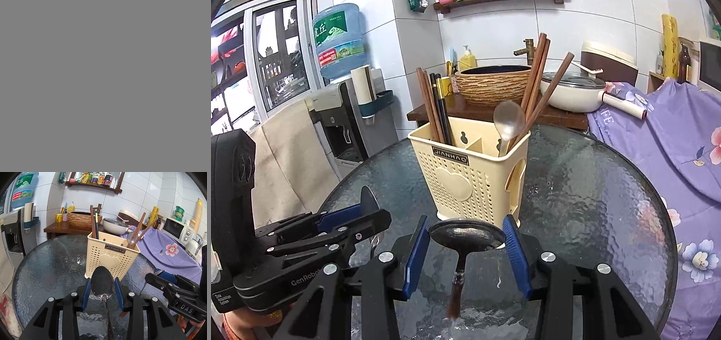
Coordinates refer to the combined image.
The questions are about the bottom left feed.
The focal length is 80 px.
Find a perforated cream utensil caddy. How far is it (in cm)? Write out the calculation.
Location: (111, 258)
Opposite edges: (86, 254), (135, 258)
Size in pixels = √((135 − 86)² + (258 − 254)²) = 49 px
Actual size ≈ 13.5 cm
Depth = focal length × actual size / size in pixels = 80 × 13.5 / 49 = 22.0 cm
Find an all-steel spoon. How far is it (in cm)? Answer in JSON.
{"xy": [102, 284], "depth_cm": 11.0}
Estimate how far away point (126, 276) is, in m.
0.335
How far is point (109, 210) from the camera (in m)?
0.992
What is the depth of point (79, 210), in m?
0.925
